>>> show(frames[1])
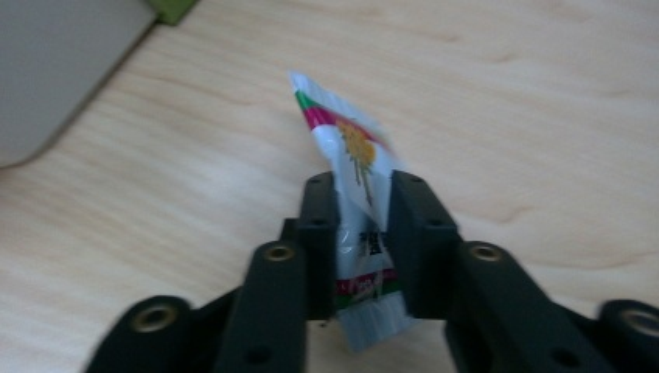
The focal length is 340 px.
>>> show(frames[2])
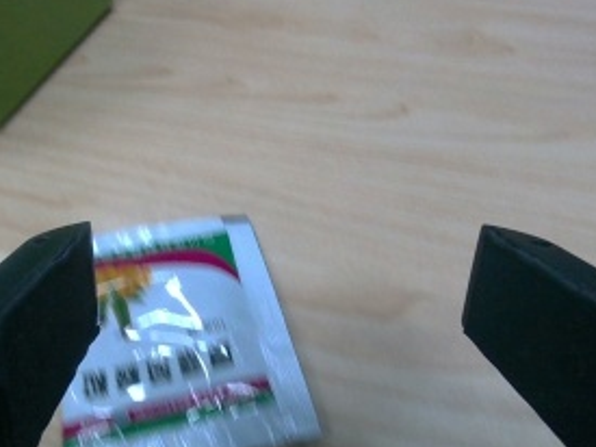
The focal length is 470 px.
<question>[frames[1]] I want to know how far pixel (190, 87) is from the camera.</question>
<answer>0.159 metres</answer>
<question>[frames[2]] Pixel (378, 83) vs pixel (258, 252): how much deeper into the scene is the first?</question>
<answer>0.071 metres</answer>
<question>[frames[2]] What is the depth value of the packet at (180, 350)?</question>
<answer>0.133 metres</answer>
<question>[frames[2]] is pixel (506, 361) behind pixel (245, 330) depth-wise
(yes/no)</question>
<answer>no</answer>
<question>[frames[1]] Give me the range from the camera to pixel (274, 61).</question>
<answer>0.173 metres</answer>
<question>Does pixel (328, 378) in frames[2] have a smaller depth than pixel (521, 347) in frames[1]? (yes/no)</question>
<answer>no</answer>
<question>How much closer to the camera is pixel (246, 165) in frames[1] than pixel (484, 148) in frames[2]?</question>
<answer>0.065 metres</answer>
